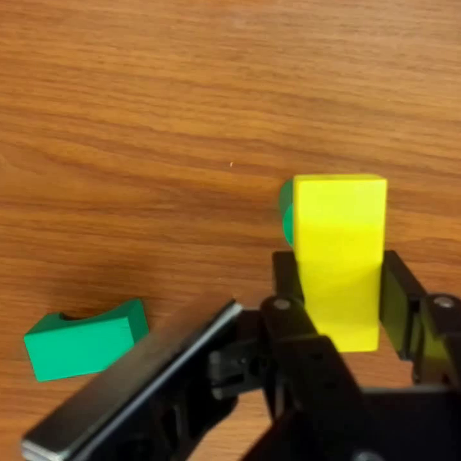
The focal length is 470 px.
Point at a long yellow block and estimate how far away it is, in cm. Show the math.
Pixel: (340, 224)
Opposite edges: (296, 260), (382, 264)
Span in the image = √((382 - 296)² + (264 - 260)²) = 86 px
Physical span ≈ 2.9 cm
Depth = focal length · physical span / span in the image = 470 · 2.9 / 86 = 15.8 cm
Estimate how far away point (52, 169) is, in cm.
26.9
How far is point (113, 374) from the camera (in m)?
0.097
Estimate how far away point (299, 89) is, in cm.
25.8
